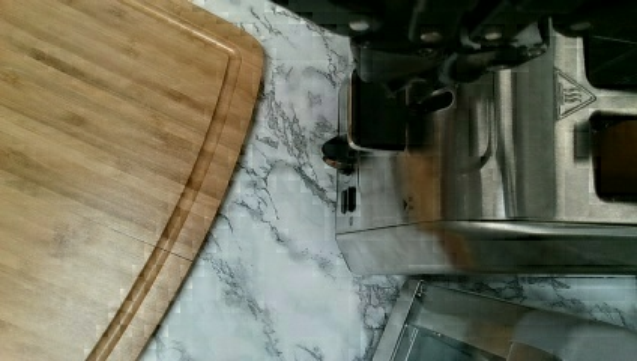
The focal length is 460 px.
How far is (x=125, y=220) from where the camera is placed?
12.03 inches

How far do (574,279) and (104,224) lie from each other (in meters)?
0.381

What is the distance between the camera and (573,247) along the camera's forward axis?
0.198 meters

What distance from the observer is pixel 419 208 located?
8.34 inches

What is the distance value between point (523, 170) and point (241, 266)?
21.5 centimetres

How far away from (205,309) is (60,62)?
19.3 centimetres

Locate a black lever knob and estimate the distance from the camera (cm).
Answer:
(338,154), 29.8 cm

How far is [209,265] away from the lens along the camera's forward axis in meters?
0.332

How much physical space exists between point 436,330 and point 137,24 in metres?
0.283

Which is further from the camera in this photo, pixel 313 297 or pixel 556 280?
pixel 556 280

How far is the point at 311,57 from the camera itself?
37.7 cm

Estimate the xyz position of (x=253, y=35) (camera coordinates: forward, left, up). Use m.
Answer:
(0.366, 0.057, 0.111)

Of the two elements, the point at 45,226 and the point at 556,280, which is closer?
the point at 45,226

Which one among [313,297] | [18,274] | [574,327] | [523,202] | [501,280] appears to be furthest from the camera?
[501,280]

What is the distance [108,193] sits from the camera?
30.5 centimetres

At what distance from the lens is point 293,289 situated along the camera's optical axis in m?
0.344

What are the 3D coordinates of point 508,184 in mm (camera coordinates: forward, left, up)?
(192, -76, -4)

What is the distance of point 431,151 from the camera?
0.210 metres
